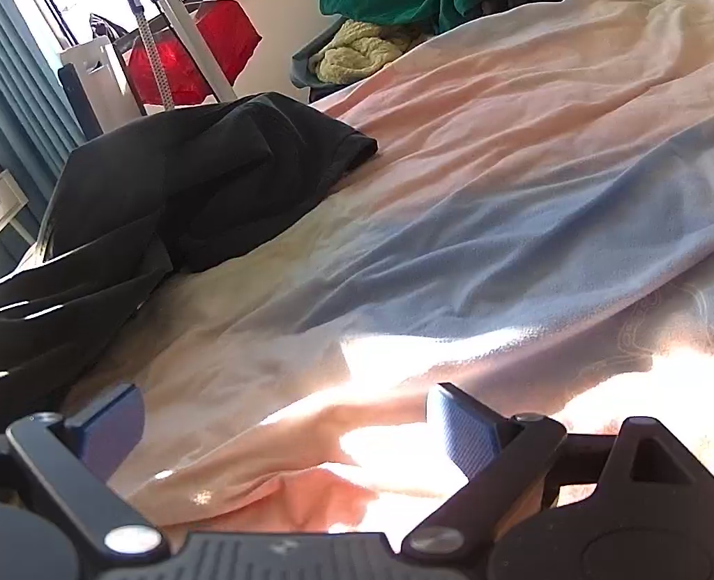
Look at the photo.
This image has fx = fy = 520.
Point to the pastel sheet.
[523, 226]

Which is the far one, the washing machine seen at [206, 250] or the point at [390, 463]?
This image doesn't seem to have a washing machine in it.

